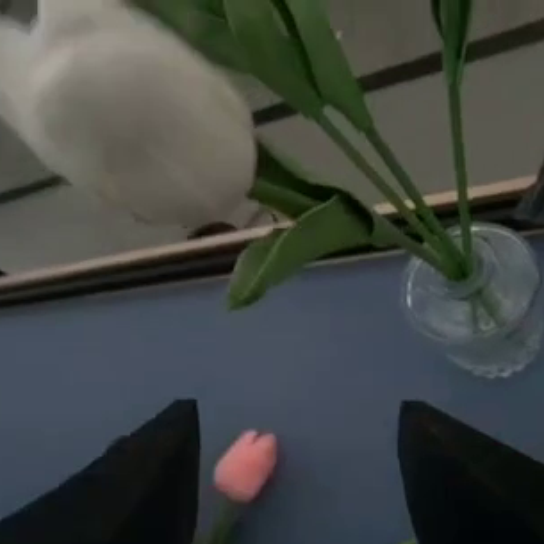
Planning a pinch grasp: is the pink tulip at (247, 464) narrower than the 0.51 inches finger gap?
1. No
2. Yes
1
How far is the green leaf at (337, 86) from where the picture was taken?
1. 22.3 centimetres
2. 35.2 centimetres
1
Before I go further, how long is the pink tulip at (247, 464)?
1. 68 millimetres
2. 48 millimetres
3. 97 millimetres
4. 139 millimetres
2
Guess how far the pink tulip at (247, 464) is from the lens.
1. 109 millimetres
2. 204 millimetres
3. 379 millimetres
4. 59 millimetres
3
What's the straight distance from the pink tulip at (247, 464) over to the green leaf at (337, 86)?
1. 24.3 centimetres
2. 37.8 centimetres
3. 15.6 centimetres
1
